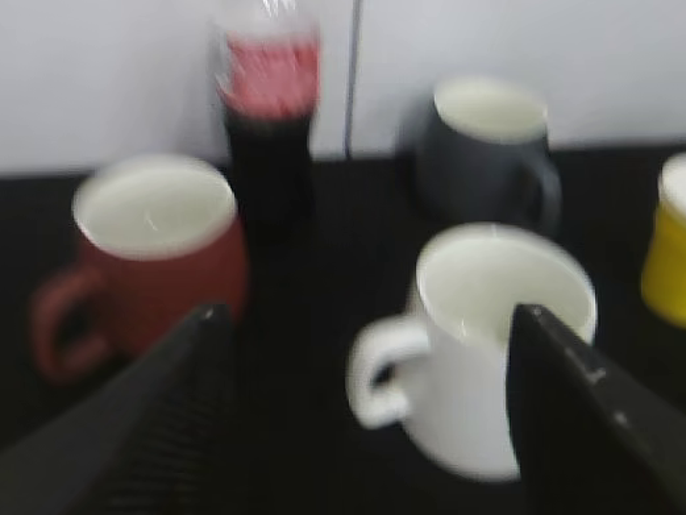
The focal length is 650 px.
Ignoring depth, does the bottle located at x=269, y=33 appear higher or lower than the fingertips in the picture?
higher

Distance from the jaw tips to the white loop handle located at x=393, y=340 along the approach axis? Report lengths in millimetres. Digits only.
129

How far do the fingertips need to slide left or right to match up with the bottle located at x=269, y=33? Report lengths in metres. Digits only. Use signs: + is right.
-0.048

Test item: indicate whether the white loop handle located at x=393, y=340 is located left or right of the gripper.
right

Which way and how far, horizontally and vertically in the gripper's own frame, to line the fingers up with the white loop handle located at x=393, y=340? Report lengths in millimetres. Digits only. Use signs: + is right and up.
[14, -89]

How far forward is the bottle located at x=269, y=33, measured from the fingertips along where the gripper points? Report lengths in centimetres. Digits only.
24.5

